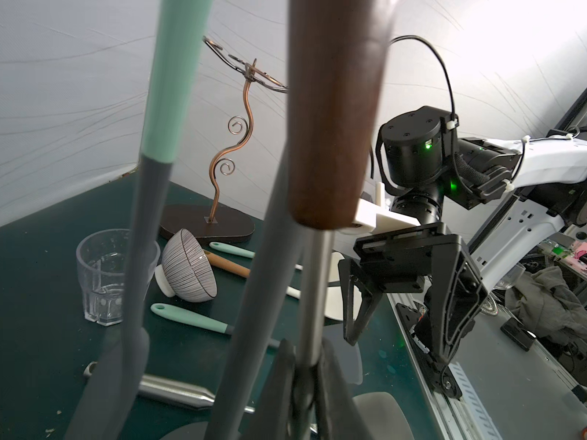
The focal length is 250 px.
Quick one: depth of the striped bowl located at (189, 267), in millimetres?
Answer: Approximately 342 millimeters
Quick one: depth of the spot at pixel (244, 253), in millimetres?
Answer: Approximately 530 millimeters
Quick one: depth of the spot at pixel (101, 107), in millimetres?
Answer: Approximately 480 millimeters
